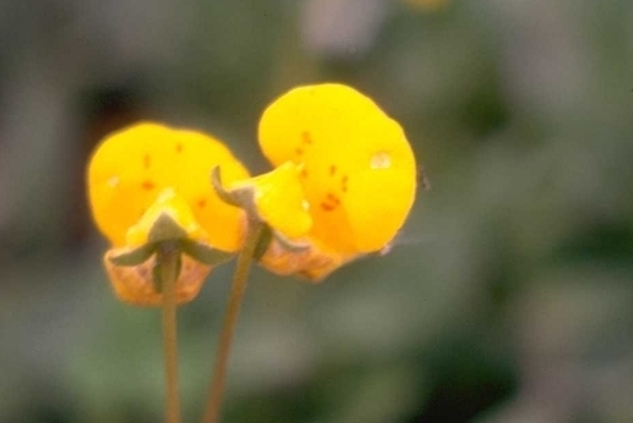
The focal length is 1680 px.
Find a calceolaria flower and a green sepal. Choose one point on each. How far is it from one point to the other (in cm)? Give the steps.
Calceolaria flower: at (329, 180), depth ≈ 15.1 cm
Green sepal: at (204, 252), depth ≈ 15.2 cm
Gap across the image ≈ 1.3 cm
Depth gap = 15.2 - 15.1 = 0.1 cm
Distance = √(gap across the image² + depth gap²) = √(1.3² + 0.1²) = 1.3 cm
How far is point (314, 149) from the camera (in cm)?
15.0
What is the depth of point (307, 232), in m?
0.15
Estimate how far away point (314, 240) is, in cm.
15.3
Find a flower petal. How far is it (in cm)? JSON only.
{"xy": [160, 170], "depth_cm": 15.8}
